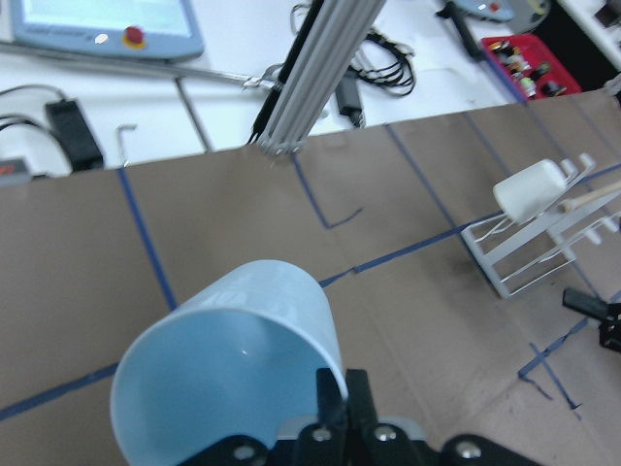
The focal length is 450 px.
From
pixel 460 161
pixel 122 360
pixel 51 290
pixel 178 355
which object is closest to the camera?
pixel 122 360

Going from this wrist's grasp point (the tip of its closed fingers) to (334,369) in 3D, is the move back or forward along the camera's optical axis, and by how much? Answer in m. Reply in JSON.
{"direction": "back", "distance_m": 0.020}

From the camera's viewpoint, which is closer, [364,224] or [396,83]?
[364,224]

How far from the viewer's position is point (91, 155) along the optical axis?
1.734 ft

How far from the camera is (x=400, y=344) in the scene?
0.57m

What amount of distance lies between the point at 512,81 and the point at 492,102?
0.341ft

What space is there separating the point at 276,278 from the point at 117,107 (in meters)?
0.53

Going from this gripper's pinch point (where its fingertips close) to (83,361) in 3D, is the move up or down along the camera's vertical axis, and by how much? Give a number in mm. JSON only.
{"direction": "down", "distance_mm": 64}

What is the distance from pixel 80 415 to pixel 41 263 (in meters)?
0.15

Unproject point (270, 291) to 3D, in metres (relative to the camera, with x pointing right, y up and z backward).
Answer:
(-0.015, -0.020, -0.160)

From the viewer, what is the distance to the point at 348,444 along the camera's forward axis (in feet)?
0.41

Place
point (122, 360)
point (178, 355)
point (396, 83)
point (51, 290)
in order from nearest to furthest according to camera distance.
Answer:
point (122, 360) → point (178, 355) → point (51, 290) → point (396, 83)

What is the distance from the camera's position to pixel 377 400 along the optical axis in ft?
1.73

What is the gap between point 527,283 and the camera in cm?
70.3

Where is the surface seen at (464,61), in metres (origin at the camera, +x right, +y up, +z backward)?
(0.344, 0.394, -1.022)

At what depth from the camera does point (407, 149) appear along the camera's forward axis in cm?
72.5

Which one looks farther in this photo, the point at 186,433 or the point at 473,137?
the point at 473,137

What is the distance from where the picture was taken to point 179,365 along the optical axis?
0.18 metres

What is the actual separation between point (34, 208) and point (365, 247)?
1.288 ft

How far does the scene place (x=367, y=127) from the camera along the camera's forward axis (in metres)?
0.71

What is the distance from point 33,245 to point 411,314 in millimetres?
448

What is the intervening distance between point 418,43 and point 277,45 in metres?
0.35

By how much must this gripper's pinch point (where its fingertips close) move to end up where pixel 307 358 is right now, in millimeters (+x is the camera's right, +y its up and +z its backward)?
(-15, 1, -43)

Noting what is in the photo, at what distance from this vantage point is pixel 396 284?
606 mm

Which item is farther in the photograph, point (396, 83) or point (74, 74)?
point (396, 83)

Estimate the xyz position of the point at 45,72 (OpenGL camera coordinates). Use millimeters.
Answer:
(-352, 214, -590)

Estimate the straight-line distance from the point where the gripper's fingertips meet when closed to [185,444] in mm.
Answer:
62
